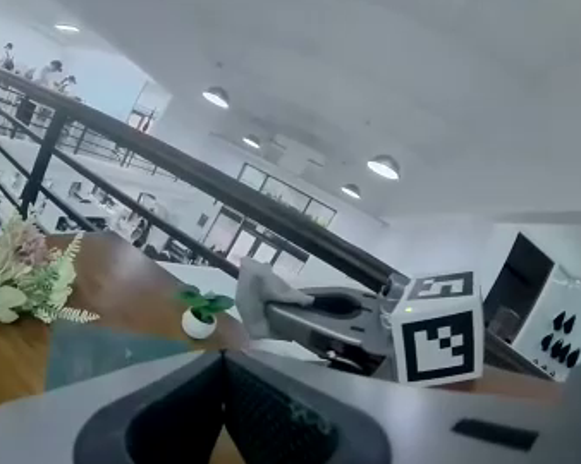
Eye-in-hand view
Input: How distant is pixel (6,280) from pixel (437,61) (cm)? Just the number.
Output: 377.1
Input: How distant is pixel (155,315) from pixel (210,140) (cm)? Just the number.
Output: 594.6
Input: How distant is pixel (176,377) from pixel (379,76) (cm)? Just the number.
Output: 399.6
